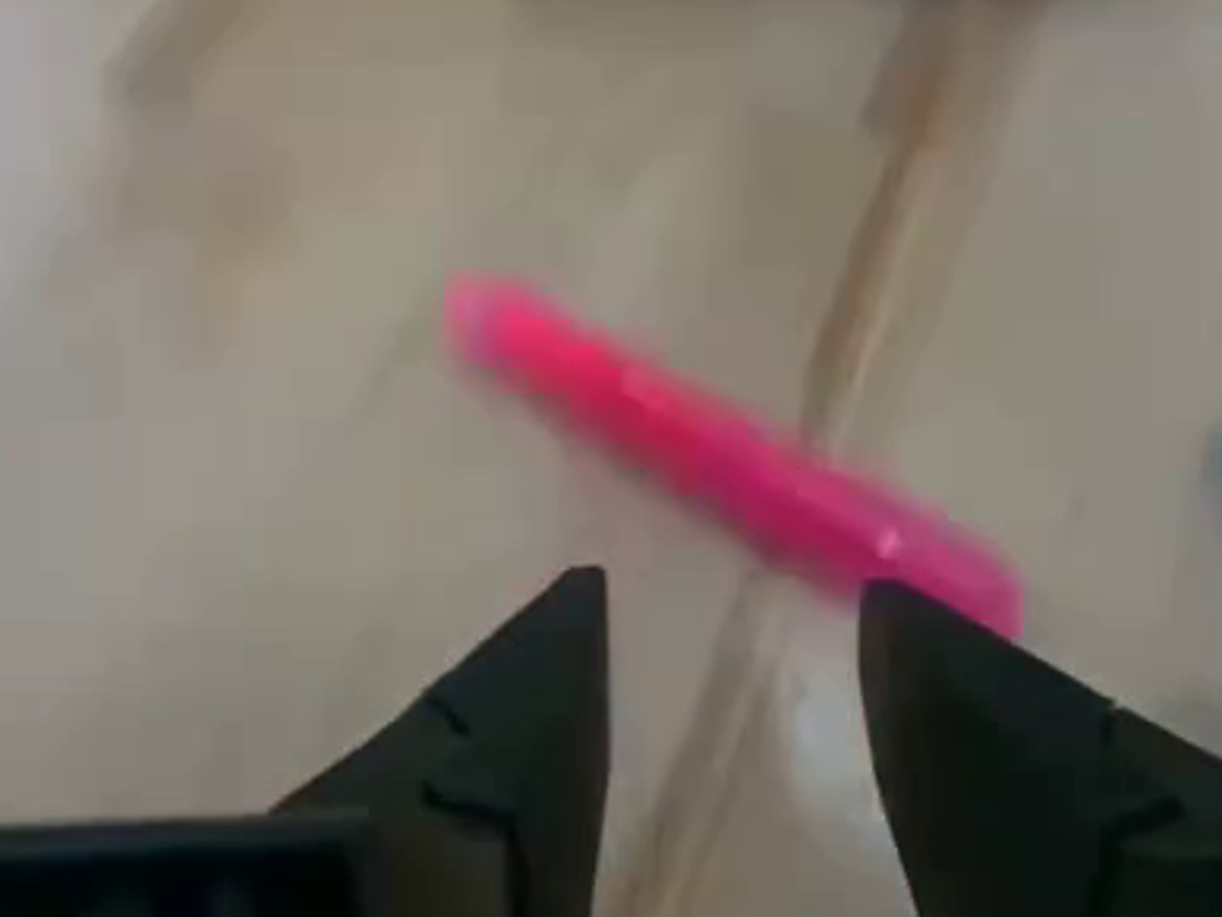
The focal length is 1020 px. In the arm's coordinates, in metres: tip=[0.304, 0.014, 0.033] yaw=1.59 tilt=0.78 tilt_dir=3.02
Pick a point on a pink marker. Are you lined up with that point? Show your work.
Pink marker: pixel (722, 464)
Going straight down, the gripper lands at: (701, 673)
Error right in the picture: about 0.001 m
Error up in the picture: about 0.026 m
Picture right, in the arm's axes = (cos(yaw), sin(yaw)) = (cos(1.59), sin(1.59)) = (-0.019, 1.000)
Picture up, in the arm's axes = (-sin(yaw), cos(yaw)) = (-1.000, -0.019)
Move = error right * picture right + error up * picture up = 0.001 * (-0.019, 1.000) + 0.026 * (-1.000, -0.019) = (-0.026, 0.001) m
Goal = tip + move = (0.304, 0.014) + (-0.026, 0.001) = (0.278, 0.015) m
Distance to move = sqrt((-0.026)^2 + 0.001^2) = 0.026 m
Lined up (within 0.02 m)? 0.026 >= 0.02, so no
